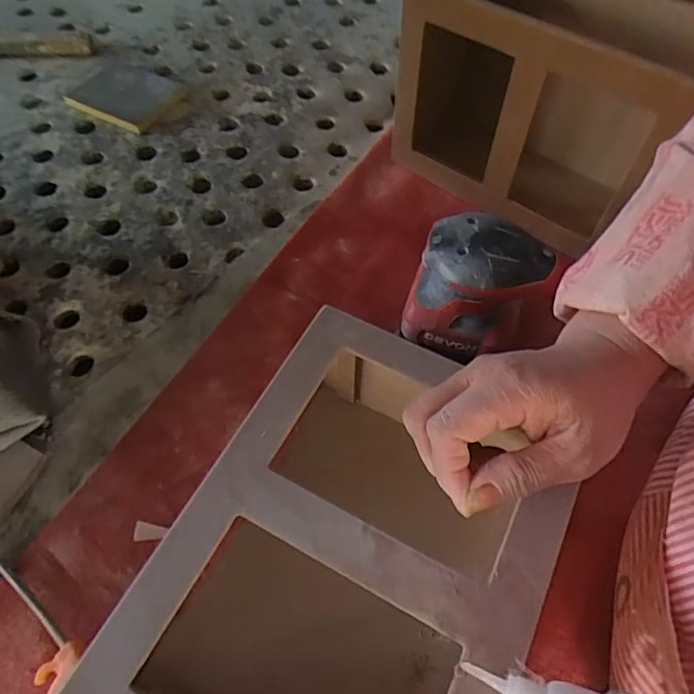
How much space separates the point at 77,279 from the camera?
0.548 m

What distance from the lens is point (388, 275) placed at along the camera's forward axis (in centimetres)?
54.1

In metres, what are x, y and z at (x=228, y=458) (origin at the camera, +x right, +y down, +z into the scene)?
(-0.072, 0.067, 0.315)

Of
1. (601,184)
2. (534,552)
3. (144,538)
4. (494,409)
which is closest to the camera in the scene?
(494,409)

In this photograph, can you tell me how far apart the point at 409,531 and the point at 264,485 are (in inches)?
5.87

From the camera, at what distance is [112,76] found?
70.5 cm

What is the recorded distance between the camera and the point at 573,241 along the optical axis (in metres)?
0.528

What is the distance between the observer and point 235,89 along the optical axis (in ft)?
2.341

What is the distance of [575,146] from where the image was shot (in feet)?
1.811

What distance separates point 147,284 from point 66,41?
46.7 centimetres

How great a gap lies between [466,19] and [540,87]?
90 millimetres

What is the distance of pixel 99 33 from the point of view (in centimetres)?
78.3

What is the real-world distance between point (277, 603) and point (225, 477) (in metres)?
0.125

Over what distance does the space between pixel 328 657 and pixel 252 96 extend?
0.666 metres

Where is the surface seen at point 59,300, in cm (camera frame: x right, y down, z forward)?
(-29.7, -4.8, 53.5)

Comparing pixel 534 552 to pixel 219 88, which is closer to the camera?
pixel 534 552

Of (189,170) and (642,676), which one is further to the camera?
(189,170)

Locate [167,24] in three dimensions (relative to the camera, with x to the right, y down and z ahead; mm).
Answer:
(-272, -488, 786)

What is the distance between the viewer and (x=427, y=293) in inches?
17.52

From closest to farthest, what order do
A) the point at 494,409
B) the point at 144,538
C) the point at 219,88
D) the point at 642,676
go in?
the point at 494,409
the point at 642,676
the point at 144,538
the point at 219,88

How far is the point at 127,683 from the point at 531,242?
378 mm

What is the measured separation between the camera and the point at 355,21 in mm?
802

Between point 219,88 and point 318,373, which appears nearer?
point 318,373
